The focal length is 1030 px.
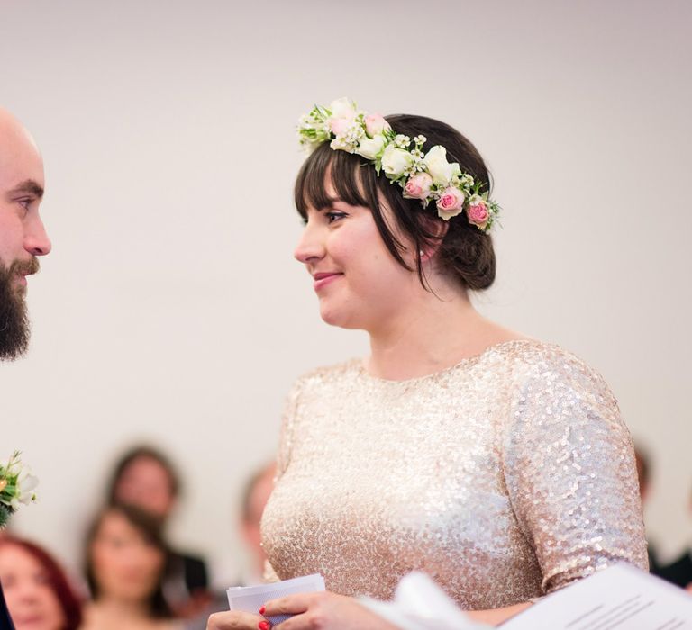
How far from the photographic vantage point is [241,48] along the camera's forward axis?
452 cm

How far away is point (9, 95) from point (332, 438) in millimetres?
2564

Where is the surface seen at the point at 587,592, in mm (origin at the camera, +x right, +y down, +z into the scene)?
(350, 403, 1490)

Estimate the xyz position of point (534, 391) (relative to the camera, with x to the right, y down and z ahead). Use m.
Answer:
(0.40, 0.16, 2.19)

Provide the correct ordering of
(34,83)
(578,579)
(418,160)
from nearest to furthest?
1. (578,579)
2. (418,160)
3. (34,83)

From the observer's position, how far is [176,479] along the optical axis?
434 cm

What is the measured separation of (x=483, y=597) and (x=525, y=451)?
1.08 feet

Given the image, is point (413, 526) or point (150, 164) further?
point (150, 164)

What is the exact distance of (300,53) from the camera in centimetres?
457

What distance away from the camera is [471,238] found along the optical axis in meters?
2.53

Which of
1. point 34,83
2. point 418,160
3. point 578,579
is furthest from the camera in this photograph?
point 34,83

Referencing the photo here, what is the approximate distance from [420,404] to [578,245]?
8.03 feet

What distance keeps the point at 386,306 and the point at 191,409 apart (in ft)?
6.93

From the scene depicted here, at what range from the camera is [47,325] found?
431cm

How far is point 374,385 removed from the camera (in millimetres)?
2592

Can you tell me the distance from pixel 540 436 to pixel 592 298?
2.64 m

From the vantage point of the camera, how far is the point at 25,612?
13.3 ft

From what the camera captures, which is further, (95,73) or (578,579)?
(95,73)

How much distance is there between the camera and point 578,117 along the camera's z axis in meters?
4.68

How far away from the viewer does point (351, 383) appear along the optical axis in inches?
105

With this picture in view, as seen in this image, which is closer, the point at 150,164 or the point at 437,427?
the point at 437,427

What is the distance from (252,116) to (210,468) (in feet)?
5.10

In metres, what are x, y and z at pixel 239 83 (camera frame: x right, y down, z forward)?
(-0.47, -1.03, 4.54)
